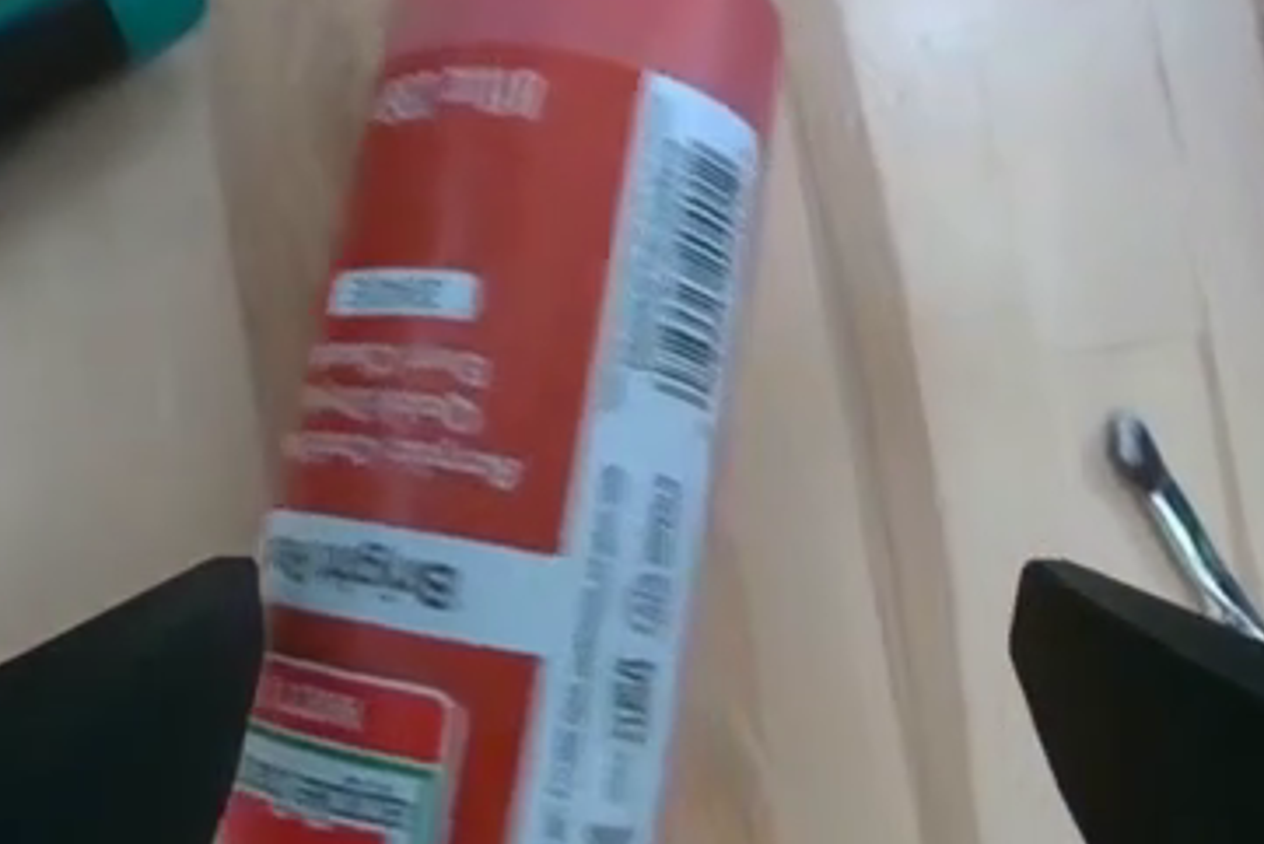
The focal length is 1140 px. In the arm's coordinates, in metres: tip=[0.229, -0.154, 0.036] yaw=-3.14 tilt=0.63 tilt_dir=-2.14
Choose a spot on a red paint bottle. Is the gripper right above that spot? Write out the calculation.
Red paint bottle: at (488, 495)
Spot straight below the gripper: (656, 594)
Offset right in the image ≈ -0.017 m
Offset up in the image ≈ 0.009 m
Image right, in the arm's axes = (cos(yaw), sin(yaw)) = (cos(-3.14), sin(-3.14)) = (-1.000, -0.002)
Image up, in the arm's axes = (-sin(yaw), cos(yaw)) = (0.002, -1.000)
Move = offset right × image right + offset up × image up = -0.017 × (-1.000, -0.002) + 0.009 × (0.002, -1.000) = (0.017, -0.009) m
Target = tip + move = (0.229, -0.154) + (0.017, -0.009) = (0.246, -0.163) m
Length of the move = √(0.017² + (-0.009)²) = 0.019 m
Lined up (within 0.02 m)? 0.019 < 0.02, so yes
